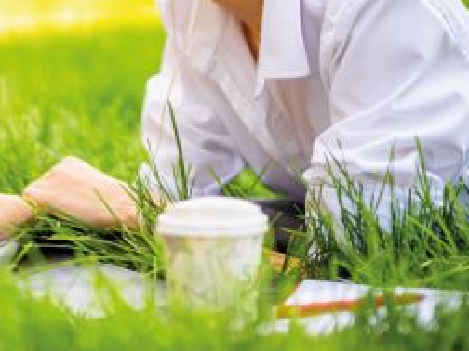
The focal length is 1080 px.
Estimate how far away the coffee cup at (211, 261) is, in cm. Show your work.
Endpoints: (239, 198), (239, 325)
Real size: about 21.9 cm
Size in pixels = 325 - 198 = 127 px
Distance = focal length * real size / size in pixels = 1080 * 21.9 / 127 = 186.2 cm
